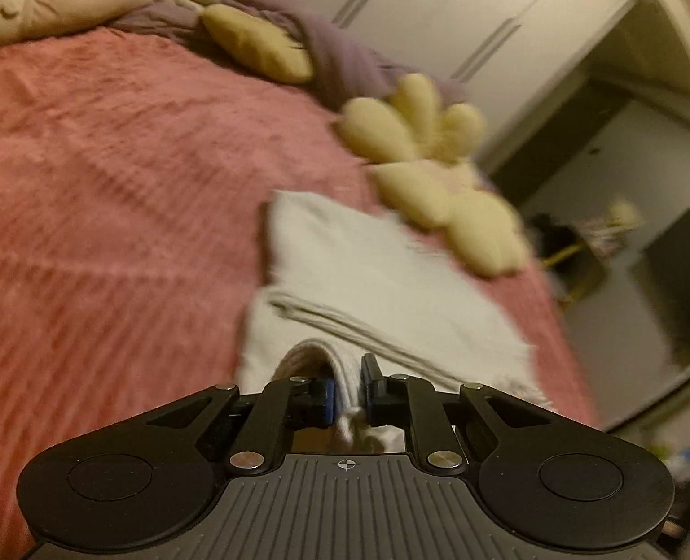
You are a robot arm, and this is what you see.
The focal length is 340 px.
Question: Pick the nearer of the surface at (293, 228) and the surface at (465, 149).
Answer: the surface at (293, 228)

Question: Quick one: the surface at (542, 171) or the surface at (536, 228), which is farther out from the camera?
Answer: the surface at (542, 171)

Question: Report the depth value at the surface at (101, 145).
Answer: about 10.2 in

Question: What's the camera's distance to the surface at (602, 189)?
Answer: about 85.3 in

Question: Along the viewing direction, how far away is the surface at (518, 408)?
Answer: about 3.1 in

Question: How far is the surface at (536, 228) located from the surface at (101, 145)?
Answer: about 104.3 in

